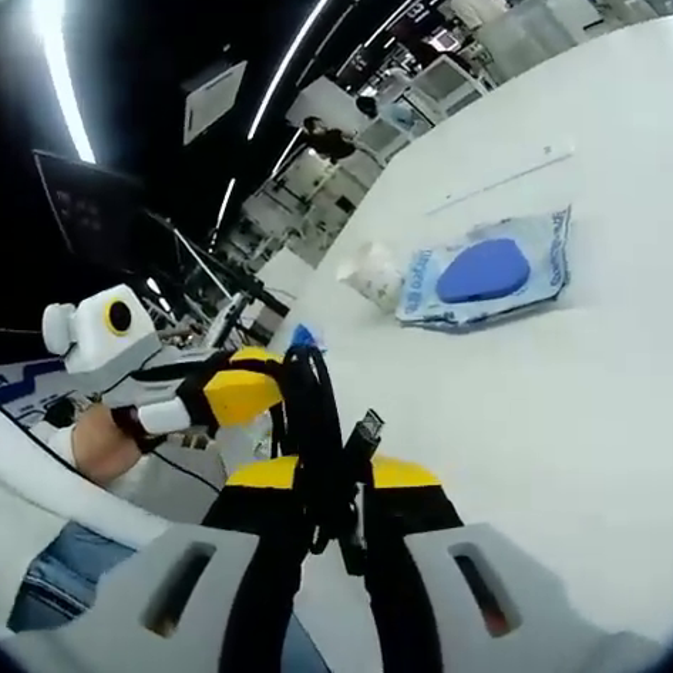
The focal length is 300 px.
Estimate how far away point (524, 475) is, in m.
0.136
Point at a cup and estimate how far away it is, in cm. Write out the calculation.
Position in the image: (370, 275)
Opposite edges: (362, 294), (391, 252)
Span in pixels = sqrt((391 - 362)^2 + (294 - 252)^2) = 51 px
True span: about 6.5 cm
Depth = focal length * true span / span in pixels = 300 * 6.5 / 51 = 38.2 cm
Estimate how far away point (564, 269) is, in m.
0.170
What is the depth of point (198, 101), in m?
2.288
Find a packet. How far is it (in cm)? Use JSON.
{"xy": [488, 271], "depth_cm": 25.7}
